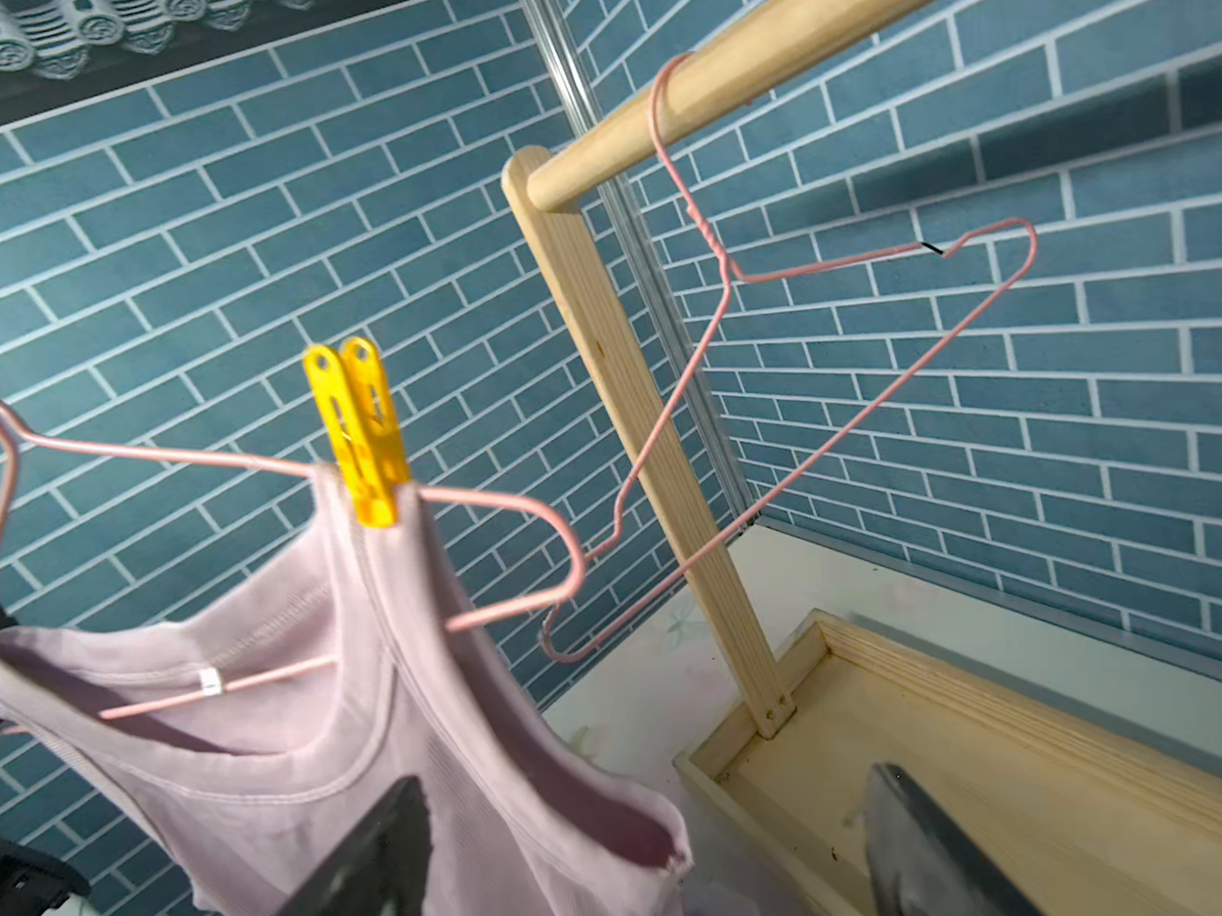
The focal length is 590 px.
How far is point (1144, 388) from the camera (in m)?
0.484
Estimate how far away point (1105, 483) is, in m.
0.551
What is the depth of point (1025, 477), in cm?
61.6
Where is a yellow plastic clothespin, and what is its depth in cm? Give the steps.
Position in the image: (345, 378)
Opposite edges: (332, 441), (396, 421)
Apparent size = √((396 − 332)² + (441 − 421)²) = 67 px
True size ≈ 2.1 cm
Depth = focal length × true size ÷ apparent size = 590 × 2.1 ÷ 67 = 18.5 cm
